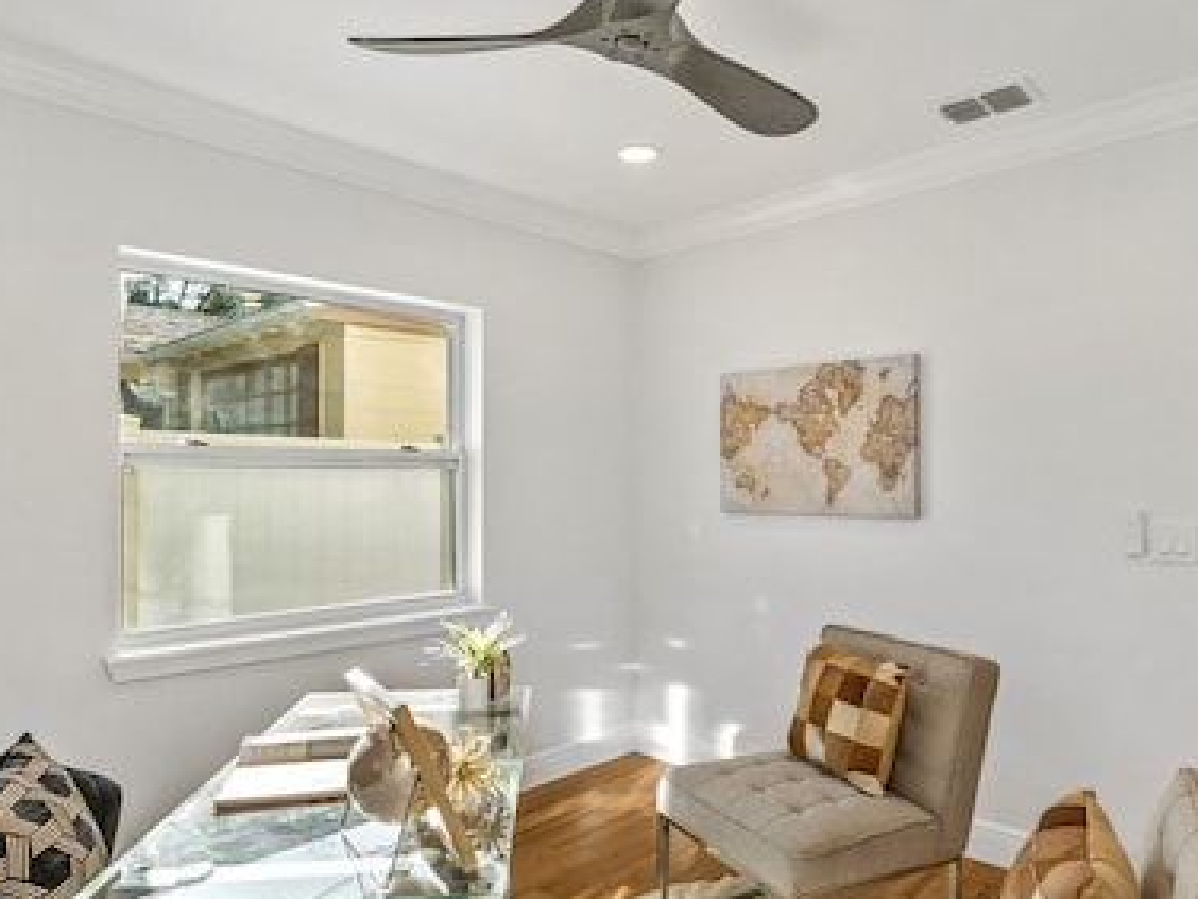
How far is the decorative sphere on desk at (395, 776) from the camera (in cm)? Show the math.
Endpoints: (347, 761), (447, 760)
Actual size ≈ 19.3 cm
Size in pixels = sqrt((447 - 347)^2 + (761 - 760)^2) = 100 px
Focal length ≈ 850 px
Depth = focal length * actual size / size in pixels = 850 * 19.3 / 100 = 164.1 cm
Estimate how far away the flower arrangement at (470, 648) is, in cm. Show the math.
Endpoints: (429, 651), (524, 636)
Actual size ≈ 27.4 cm
Size in pixels = sqrt((524 - 429)^2 + (651 - 636)^2) = 96 px
Depth = focal length * actual size / size in pixels = 850 * 27.4 / 96 = 242.6 cm
